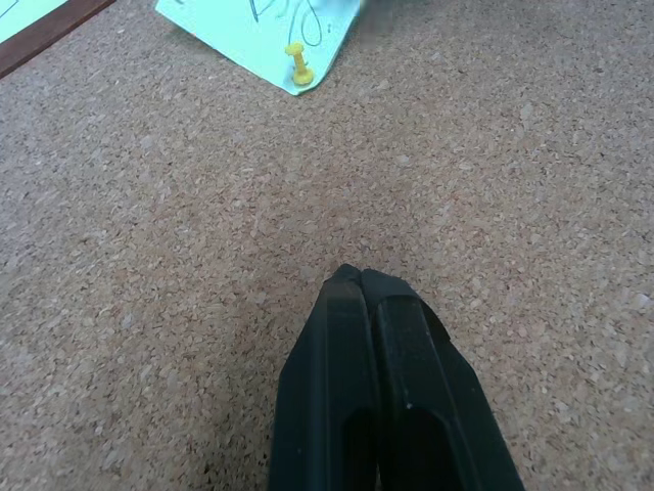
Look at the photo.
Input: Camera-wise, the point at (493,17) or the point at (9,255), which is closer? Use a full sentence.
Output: For the point at (493,17) versus the point at (9,255), closer to the camera is the point at (9,255).
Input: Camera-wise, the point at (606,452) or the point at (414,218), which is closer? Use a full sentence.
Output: For the point at (606,452) versus the point at (414,218), closer to the camera is the point at (606,452).
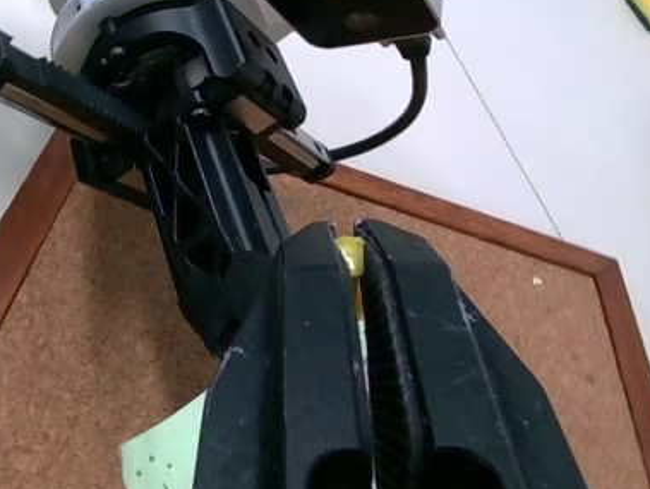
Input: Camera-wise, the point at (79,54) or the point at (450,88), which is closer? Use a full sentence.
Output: For the point at (79,54) versus the point at (450,88), closer to the camera is the point at (79,54).
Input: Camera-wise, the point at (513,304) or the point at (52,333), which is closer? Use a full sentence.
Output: For the point at (513,304) versus the point at (52,333), closer to the camera is the point at (52,333).
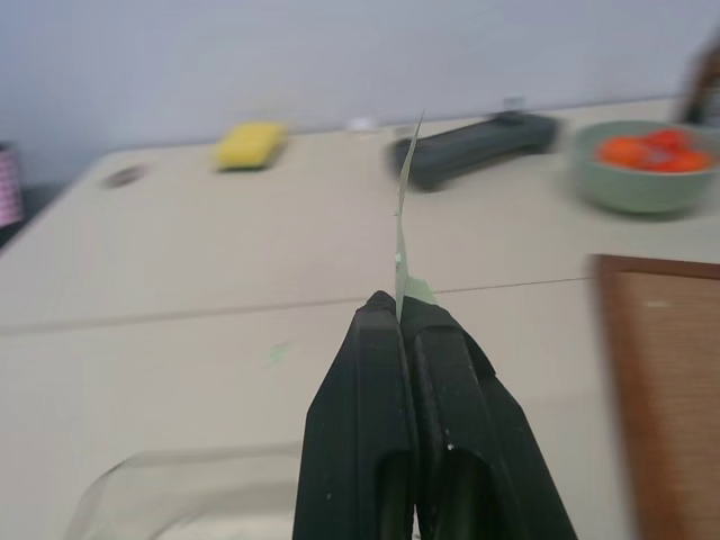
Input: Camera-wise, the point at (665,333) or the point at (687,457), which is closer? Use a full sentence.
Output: For the point at (665,333) versus the point at (687,457), closer to the camera is the point at (687,457).
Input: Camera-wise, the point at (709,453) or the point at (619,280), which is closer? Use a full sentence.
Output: For the point at (709,453) versus the point at (619,280), closer to the camera is the point at (709,453).
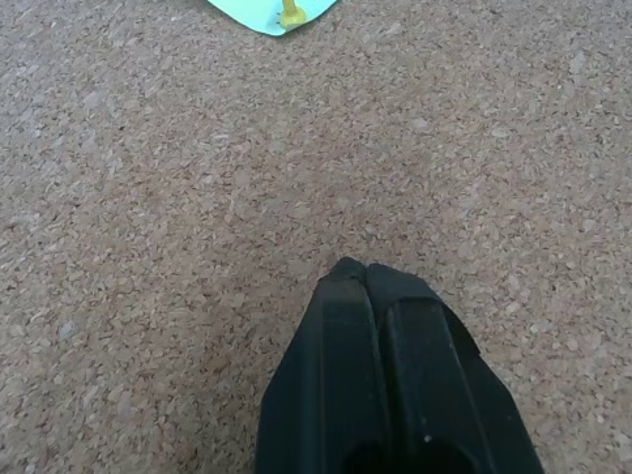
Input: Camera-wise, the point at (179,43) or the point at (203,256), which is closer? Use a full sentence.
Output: For the point at (179,43) versus the point at (203,256), closer to the camera is the point at (203,256).
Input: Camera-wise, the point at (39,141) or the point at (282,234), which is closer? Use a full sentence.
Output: For the point at (39,141) versus the point at (282,234), closer to the camera is the point at (282,234).
